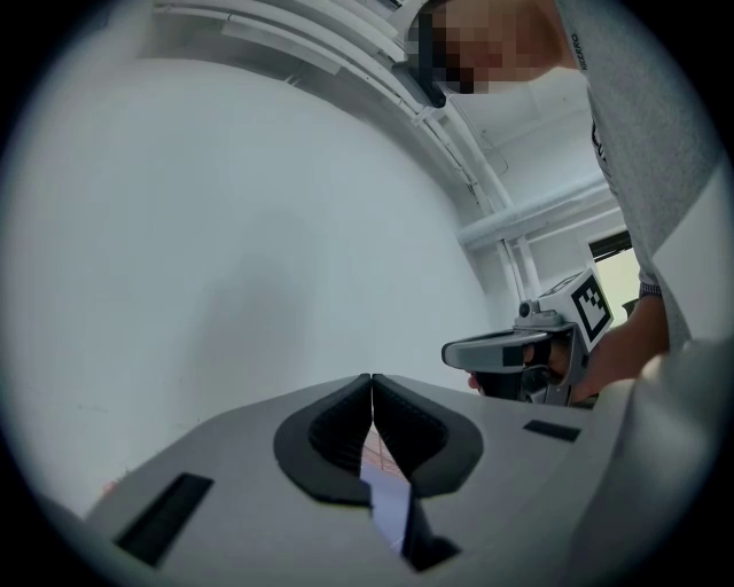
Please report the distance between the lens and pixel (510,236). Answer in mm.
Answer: approximately 1286 millimeters
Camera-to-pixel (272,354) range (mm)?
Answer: approximately 353 millimeters
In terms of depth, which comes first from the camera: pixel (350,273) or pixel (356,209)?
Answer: pixel (350,273)
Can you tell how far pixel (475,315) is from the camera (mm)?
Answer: approximately 1214 millimeters
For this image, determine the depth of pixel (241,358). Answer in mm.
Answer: approximately 308 millimeters
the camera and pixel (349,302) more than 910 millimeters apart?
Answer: no
